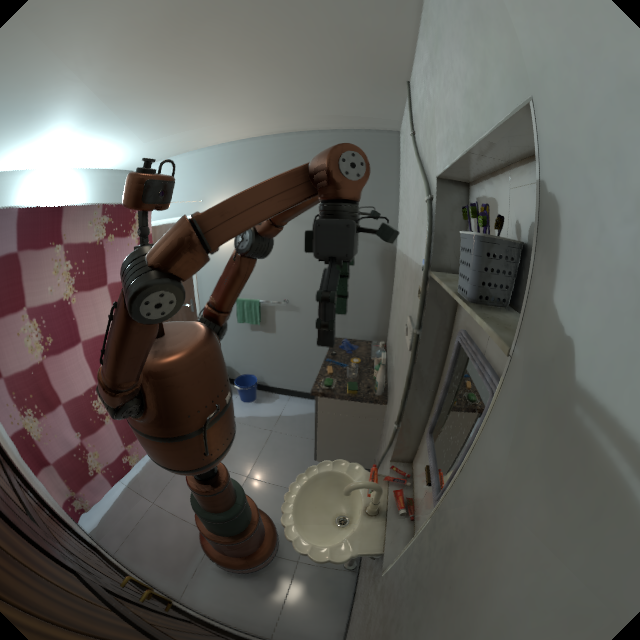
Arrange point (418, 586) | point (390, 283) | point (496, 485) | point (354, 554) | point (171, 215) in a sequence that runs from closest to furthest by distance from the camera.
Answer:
1. point (496, 485)
2. point (418, 586)
3. point (354, 554)
4. point (390, 283)
5. point (171, 215)

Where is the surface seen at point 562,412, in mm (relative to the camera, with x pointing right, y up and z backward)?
(205, -78, -142)

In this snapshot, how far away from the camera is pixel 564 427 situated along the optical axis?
134 mm

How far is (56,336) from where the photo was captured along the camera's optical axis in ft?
3.38

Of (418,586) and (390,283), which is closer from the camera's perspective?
(418,586)

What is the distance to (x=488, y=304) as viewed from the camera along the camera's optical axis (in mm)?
419

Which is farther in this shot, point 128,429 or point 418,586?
point 128,429

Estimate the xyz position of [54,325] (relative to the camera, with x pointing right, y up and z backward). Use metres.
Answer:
(-1.638, -0.034, -1.012)

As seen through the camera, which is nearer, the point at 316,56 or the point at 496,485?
the point at 496,485

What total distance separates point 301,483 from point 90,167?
3548 millimetres

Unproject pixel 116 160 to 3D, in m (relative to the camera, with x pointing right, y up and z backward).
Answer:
(-2.208, 1.731, -1.839)

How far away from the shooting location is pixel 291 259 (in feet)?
7.87

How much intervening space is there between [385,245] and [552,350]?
7.019ft

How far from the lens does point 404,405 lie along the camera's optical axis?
0.97 meters

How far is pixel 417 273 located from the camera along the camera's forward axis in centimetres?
102.0

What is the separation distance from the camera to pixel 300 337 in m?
2.66

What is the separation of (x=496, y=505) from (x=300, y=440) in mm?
2321

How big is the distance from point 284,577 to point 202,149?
12.268ft

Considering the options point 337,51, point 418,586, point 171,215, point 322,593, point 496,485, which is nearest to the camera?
point 496,485

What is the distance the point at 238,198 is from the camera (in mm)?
349

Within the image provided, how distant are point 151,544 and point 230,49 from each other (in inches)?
116.50

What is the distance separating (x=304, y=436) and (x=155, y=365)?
204.5cm

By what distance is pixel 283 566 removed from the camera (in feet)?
3.70
